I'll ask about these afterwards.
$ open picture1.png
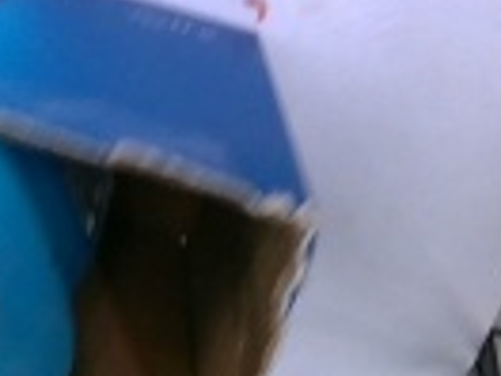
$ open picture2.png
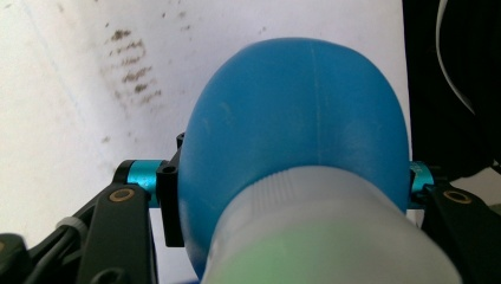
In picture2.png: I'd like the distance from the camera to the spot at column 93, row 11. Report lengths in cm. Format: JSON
{"answer_cm": 20.6}
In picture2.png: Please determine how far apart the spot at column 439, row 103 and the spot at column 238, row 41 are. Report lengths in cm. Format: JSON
{"answer_cm": 29.6}
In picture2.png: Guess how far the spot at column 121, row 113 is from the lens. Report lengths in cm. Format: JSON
{"answer_cm": 23.2}
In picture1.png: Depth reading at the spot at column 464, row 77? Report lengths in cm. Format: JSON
{"answer_cm": 34.6}
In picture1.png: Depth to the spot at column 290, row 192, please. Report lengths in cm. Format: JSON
{"answer_cm": 17.9}
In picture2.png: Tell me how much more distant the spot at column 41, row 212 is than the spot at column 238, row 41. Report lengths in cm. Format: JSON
{"answer_cm": 3.7}
